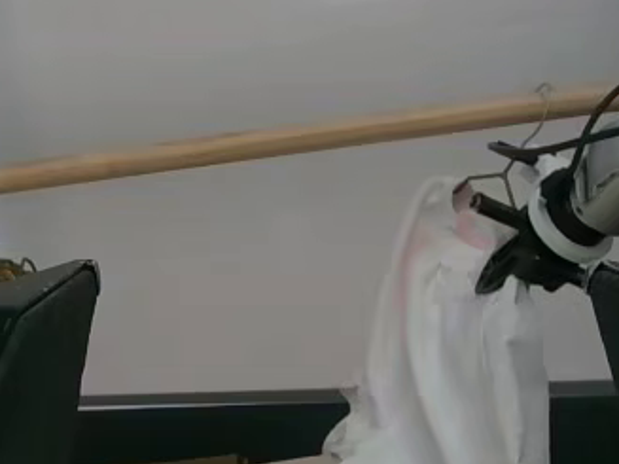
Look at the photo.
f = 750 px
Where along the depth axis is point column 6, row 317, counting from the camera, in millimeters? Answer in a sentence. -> Relative to the camera, point column 6, row 317 sits at a depth of 76 millimeters.
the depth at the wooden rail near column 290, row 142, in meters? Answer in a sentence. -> The distance between the lens and the wooden rail near column 290, row 142 is 0.681 meters.
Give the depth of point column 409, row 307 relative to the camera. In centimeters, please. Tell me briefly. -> Point column 409, row 307 sits 60.8 centimeters from the camera.
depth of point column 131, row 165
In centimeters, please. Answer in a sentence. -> In camera coordinates, point column 131, row 165 has a depth of 69.7 centimeters.
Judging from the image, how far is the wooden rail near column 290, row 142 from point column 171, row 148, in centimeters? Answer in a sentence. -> A string stretched from the wooden rail near column 290, row 142 to point column 171, row 148 would measure 11.6 centimeters.
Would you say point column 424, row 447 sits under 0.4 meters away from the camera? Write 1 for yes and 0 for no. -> 0
